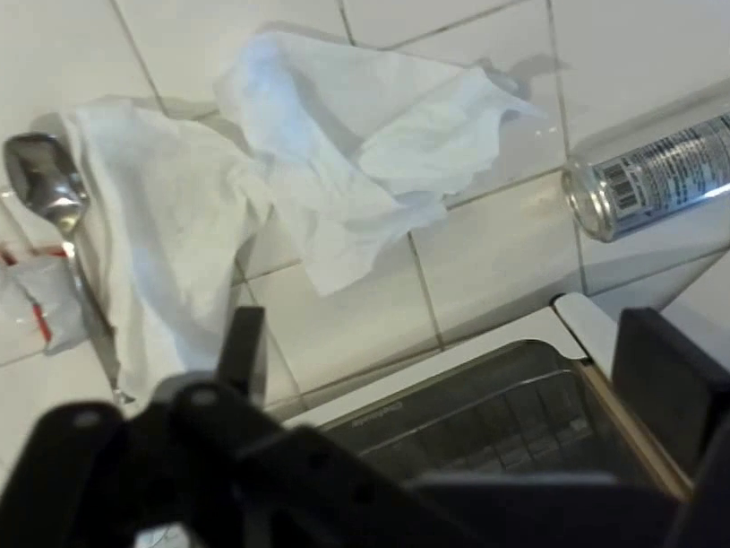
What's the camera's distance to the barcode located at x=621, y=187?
38.7cm
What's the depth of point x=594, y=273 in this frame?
48.6cm
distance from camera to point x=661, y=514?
9.3cm
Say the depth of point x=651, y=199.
39.2cm
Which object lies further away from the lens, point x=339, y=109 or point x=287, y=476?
point x=339, y=109
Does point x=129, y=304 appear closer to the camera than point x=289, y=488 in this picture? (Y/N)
N
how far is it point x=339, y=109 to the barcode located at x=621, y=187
16.8cm
